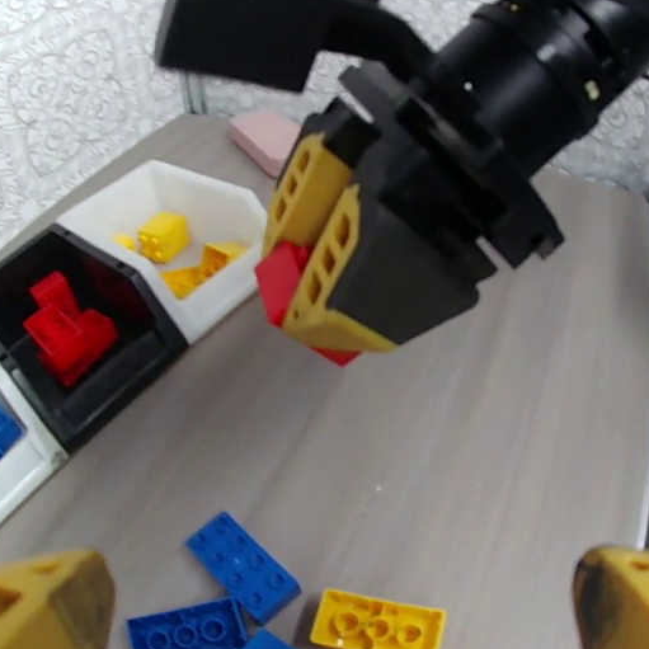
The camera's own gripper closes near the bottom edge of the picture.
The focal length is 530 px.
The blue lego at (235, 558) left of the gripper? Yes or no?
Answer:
yes
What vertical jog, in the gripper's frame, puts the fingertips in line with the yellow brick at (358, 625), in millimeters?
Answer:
down: 156 mm
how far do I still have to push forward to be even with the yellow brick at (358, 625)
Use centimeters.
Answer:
approx. 8.4 cm
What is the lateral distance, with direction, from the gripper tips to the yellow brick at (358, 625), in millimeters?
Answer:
right: 11 mm
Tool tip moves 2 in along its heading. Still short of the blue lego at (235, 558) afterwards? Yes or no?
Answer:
yes
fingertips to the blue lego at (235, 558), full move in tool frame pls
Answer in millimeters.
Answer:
left: 55 mm / down: 149 mm / forward: 123 mm
